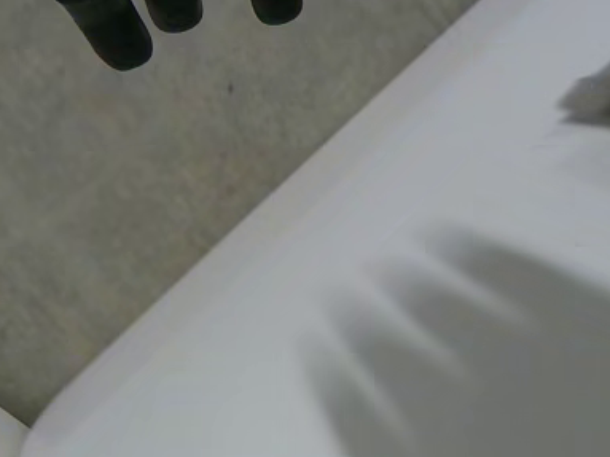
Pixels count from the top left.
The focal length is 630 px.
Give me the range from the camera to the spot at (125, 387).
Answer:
approx. 48.6 cm
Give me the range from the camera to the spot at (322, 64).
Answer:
approx. 61.0 cm
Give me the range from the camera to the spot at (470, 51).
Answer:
approx. 50.0 cm
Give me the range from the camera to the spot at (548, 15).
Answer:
approx. 42.3 cm
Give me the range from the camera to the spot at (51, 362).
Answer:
approx. 61.8 cm
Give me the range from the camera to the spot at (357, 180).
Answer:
approx. 45.7 cm
